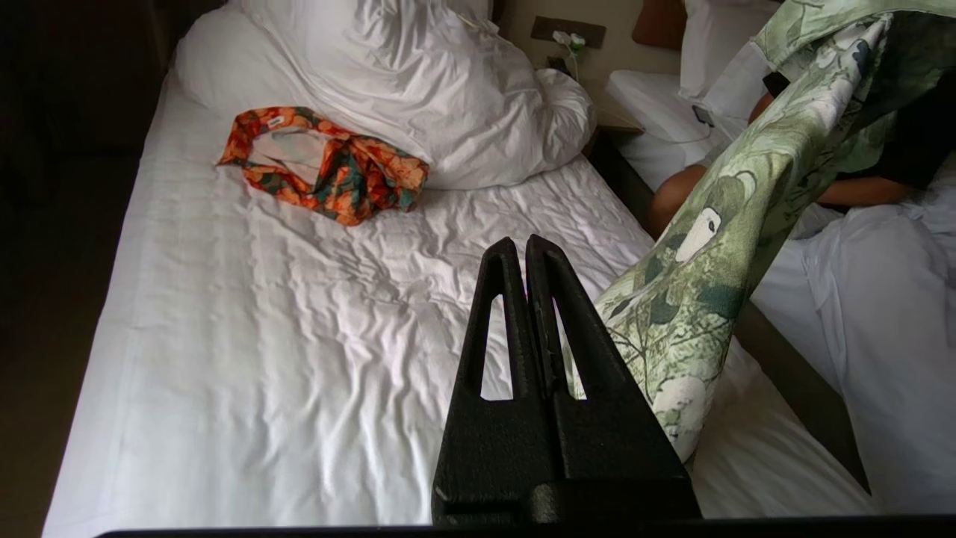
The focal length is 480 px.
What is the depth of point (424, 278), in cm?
96.4
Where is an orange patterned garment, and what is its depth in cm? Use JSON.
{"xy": [333, 170], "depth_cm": 101.5}
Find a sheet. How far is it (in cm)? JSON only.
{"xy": [267, 393], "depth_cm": 70.8}
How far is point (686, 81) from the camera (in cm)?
198.8
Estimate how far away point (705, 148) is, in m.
1.73
